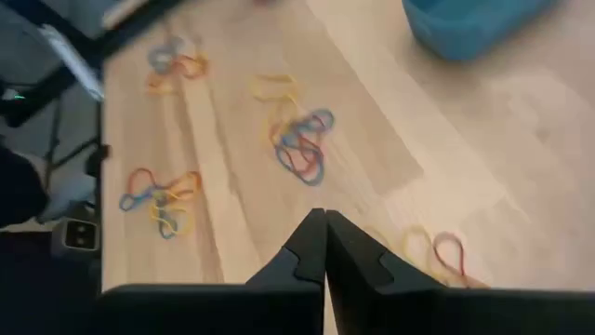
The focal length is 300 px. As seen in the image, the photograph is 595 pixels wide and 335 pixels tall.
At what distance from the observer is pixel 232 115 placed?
0.418m

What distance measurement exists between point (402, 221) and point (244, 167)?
0.640ft

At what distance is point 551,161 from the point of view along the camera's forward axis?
24.2 centimetres

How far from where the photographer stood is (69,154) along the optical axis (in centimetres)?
216.8

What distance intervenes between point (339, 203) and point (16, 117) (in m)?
0.818

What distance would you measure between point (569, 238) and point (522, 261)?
0.036m

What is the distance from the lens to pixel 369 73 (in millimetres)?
351

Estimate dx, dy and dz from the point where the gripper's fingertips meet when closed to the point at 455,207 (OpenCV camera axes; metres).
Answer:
(0.123, 0.015, 0.150)

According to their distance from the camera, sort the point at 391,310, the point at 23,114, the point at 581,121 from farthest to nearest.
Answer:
the point at 23,114
the point at 581,121
the point at 391,310

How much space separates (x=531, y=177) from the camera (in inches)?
9.60

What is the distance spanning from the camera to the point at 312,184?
0.325 meters

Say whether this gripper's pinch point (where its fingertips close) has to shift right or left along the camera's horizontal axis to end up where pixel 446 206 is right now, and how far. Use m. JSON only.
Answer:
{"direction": "right", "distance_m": 0.117}

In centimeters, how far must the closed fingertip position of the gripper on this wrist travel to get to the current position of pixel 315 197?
20.9

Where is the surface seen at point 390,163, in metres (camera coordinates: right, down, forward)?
(0.089, -0.005, 0.298)

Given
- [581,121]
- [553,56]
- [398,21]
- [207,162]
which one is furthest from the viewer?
[207,162]

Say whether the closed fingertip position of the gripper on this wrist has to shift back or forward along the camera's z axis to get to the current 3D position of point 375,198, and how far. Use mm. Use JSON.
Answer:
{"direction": "forward", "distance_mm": 182}

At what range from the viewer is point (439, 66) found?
31.7 centimetres

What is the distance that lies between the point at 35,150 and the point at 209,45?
8.961 ft

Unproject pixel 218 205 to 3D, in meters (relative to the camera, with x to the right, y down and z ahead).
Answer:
(-0.099, 0.044, 0.367)

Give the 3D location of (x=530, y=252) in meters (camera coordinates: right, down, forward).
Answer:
(0.174, 0.063, 0.226)

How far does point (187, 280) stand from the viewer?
1.126 ft

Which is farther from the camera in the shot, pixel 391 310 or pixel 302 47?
pixel 302 47

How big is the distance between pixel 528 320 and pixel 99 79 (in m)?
0.775

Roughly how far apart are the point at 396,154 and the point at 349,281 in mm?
243

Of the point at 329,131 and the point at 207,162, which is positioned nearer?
the point at 329,131

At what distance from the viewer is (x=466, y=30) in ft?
0.861

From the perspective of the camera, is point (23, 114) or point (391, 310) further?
point (23, 114)
